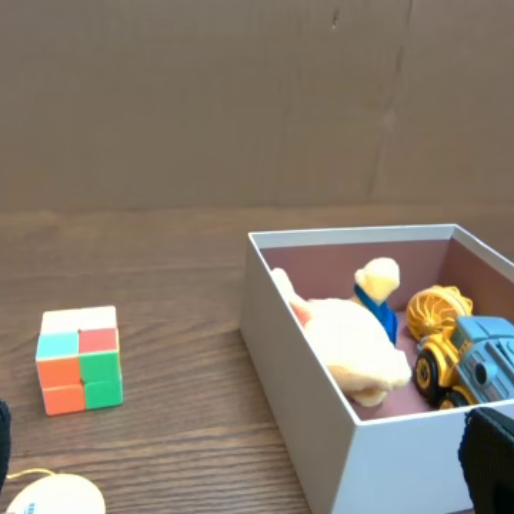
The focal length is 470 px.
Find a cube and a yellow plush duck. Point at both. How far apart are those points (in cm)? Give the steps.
Cube: at (80, 371), depth ≈ 29.1 cm
Yellow plush duck: at (366, 363), depth ≈ 29.2 cm
Offset in the image plane ≈ 18.0 cm
Depth offset = 29.2 - 29.1 = 0.1 cm
Straight-line distance = √(offset in the image plane² + depth offset²) = √(18.0² + 0.1²) = 18.0 cm
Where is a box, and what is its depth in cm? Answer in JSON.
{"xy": [374, 459], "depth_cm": 21.5}
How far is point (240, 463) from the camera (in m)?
0.28
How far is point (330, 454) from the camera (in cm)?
22.7
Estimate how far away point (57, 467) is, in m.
0.27
